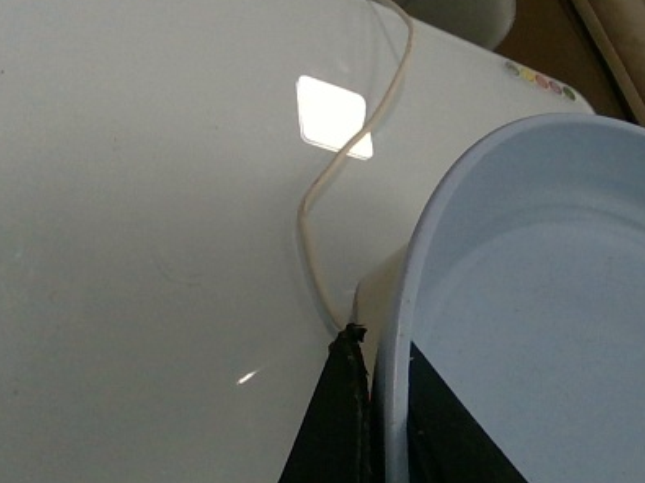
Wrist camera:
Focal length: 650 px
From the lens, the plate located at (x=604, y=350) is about 6.2 inches away.
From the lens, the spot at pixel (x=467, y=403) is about 5.0 inches away.
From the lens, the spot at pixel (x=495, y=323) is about 5.5 inches away.
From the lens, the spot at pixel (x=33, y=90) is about 17.3 inches away.
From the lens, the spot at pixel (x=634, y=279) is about 6.9 inches away.
